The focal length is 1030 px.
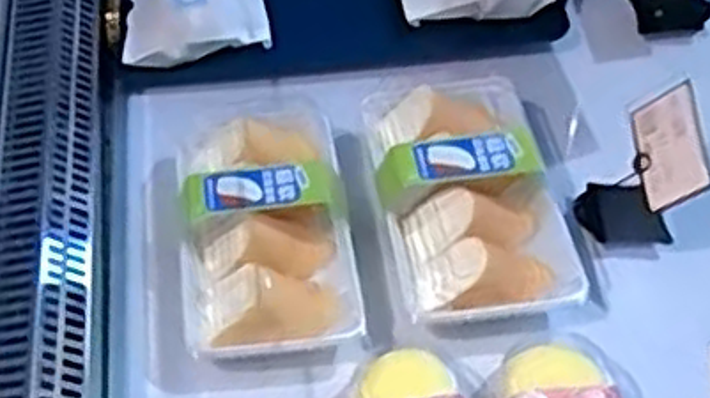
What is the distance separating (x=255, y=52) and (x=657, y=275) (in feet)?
1.19

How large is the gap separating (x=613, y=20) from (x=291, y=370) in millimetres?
434

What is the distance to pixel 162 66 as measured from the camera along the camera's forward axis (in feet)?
2.90

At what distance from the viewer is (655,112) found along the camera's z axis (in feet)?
2.50

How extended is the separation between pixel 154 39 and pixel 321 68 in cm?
14.6

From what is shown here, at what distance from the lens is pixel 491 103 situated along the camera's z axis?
85.2 centimetres

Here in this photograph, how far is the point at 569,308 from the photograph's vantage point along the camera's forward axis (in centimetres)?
78.6

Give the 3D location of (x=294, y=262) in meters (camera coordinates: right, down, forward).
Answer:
(-0.046, 0.046, 0.774)

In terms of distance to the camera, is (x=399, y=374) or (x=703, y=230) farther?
(x=703, y=230)

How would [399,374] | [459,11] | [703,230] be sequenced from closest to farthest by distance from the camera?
[399,374]
[703,230]
[459,11]

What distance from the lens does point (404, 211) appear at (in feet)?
2.58

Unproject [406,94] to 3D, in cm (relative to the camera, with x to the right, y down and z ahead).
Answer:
(4.0, -8.5, 84.7)

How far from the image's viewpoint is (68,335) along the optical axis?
0.67m

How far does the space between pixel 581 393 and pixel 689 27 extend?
1.273 feet

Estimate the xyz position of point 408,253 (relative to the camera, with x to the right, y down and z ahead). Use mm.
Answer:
(36, 39, 775)

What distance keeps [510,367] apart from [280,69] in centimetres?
32.4

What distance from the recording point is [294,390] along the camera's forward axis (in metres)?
0.75

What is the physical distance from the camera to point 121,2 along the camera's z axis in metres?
0.90

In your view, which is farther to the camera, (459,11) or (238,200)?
(459,11)

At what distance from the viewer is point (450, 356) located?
76.9 centimetres

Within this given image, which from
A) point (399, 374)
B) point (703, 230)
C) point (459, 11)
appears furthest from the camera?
point (459, 11)

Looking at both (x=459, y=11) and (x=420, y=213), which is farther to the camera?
(x=459, y=11)

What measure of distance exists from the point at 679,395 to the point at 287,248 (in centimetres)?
28.3
